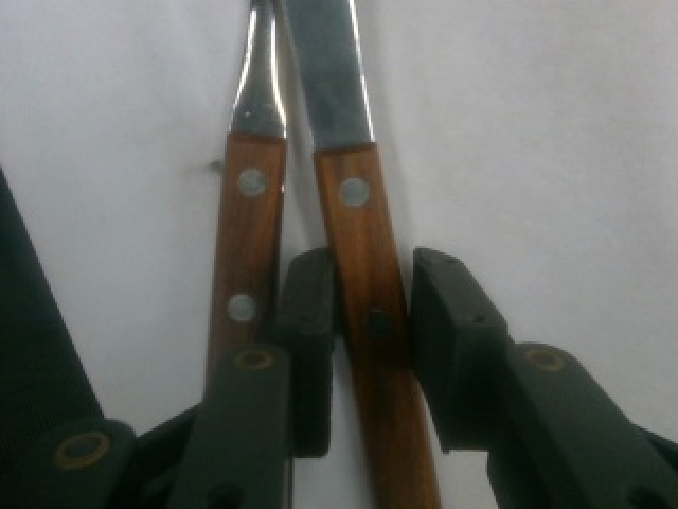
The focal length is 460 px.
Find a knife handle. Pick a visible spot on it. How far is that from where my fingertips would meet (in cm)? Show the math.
Where the fingertips would meet: at (368, 281), depth ~ 11.2 cm
Knife handle: at (350, 174), depth ~ 8.8 cm
Ahead = object depth - fingertip depth = 8.8 - 11.2 = -2.4 cm
Right of the fingertips ~ -0.5 cm
Down from the fingertips ~ -2.2 cm
Total distance = sqrt(ahead**2 + right**2 + down**2) = sqrt((-2.4)**2 + (-0.5)**2 + (-2.2)**2) = 3.3 cm
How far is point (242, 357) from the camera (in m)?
0.068
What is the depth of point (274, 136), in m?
0.100
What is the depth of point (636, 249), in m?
0.118
